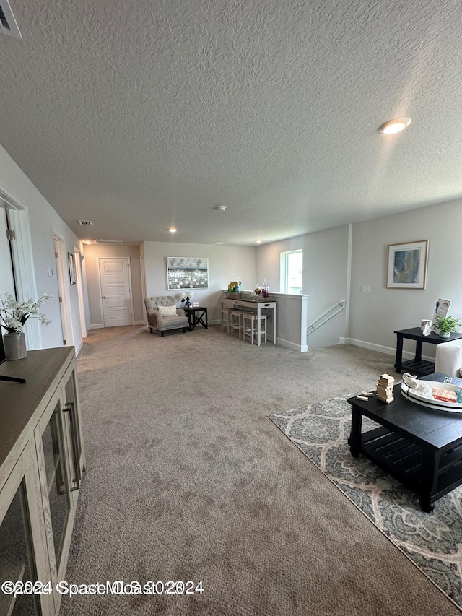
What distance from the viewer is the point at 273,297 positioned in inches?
203

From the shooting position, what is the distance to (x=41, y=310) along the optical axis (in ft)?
8.70

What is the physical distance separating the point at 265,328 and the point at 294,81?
4.28 metres

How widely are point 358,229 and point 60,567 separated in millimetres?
5403

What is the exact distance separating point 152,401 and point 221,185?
2470 millimetres

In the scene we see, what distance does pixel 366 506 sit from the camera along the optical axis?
4.69 feet

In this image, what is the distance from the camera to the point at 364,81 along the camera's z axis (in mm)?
1297

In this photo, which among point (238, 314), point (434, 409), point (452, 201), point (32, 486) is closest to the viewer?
point (32, 486)

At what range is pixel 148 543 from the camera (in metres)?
1.25

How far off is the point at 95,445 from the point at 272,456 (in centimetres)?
139

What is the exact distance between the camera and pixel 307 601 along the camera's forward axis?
1016 millimetres

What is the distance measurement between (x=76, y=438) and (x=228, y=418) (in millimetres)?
1270

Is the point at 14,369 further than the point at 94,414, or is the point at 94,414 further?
the point at 94,414

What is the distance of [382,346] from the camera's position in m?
4.39

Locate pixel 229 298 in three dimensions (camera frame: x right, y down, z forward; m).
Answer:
(-0.05, -0.24, 6.28)

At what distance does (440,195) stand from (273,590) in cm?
421

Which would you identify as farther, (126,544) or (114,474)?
(114,474)

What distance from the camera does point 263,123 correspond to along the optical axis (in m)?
1.64

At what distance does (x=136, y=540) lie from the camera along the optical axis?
4.15 ft

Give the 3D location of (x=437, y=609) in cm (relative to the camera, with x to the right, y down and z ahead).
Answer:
(82, 119, 99)

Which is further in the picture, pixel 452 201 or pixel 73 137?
pixel 452 201

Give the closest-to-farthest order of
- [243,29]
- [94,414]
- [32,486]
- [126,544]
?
[32,486], [243,29], [126,544], [94,414]

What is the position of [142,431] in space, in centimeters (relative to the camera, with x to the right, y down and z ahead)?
(-77, 107, 218)
